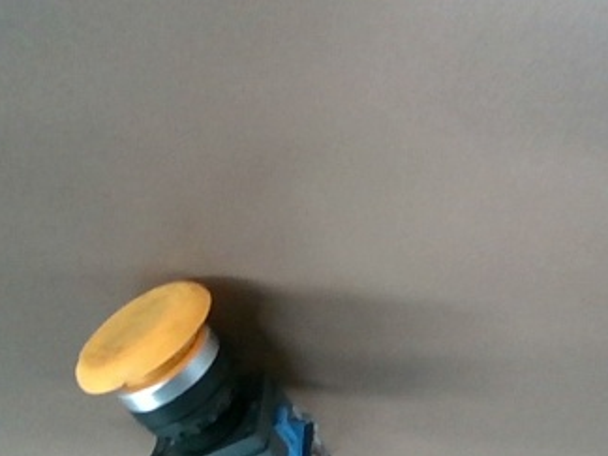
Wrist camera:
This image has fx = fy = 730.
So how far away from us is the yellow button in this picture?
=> approx. 18.2 cm
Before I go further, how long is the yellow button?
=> approx. 3.8 cm
